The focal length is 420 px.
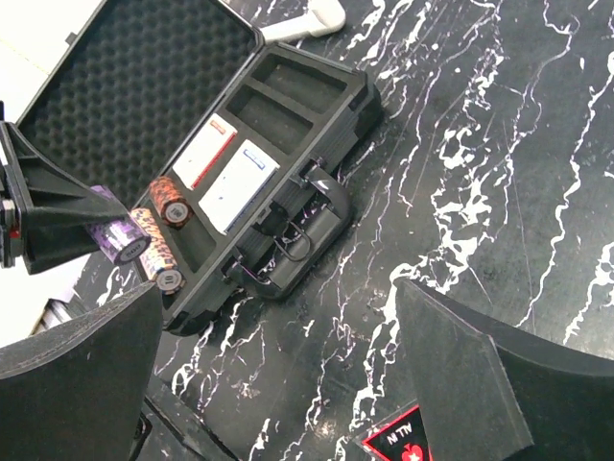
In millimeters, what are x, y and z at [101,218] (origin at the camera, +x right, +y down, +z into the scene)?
(-176, -10, 346)

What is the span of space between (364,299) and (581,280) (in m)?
0.157

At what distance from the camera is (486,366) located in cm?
8.6

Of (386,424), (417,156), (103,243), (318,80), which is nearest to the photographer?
(386,424)

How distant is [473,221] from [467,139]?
0.261ft

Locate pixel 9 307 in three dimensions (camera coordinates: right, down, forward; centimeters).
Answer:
(-50.2, 13.0, 66.8)

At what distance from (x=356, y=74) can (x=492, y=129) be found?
0.137m

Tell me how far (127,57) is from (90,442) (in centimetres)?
58.3

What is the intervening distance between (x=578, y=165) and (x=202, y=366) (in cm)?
38.4

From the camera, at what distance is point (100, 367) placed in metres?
0.095

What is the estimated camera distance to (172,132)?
573 mm

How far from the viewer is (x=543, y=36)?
1.204 ft

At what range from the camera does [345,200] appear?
39.5 cm

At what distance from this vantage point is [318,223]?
398 mm

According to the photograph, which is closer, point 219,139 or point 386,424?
point 386,424

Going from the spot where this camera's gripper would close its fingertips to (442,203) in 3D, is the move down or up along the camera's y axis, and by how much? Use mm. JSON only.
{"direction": "up", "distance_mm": 42}

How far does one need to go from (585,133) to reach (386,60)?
0.232m

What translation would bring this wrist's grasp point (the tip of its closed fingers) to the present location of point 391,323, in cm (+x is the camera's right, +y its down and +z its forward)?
(8.3, 5.5, 18.8)

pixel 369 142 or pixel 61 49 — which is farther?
pixel 61 49

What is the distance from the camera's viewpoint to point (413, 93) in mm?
427

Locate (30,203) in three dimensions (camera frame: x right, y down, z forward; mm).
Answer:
(-205, -20, 296)

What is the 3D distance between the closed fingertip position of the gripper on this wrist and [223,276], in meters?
0.273

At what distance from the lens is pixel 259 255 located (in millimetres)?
434

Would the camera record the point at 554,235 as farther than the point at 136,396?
Yes

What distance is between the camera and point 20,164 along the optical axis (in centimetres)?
32.5

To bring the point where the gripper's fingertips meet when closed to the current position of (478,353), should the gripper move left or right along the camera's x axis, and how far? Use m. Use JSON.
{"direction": "right", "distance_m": 0.052}

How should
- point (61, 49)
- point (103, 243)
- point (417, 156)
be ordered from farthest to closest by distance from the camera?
point (61, 49) → point (417, 156) → point (103, 243)
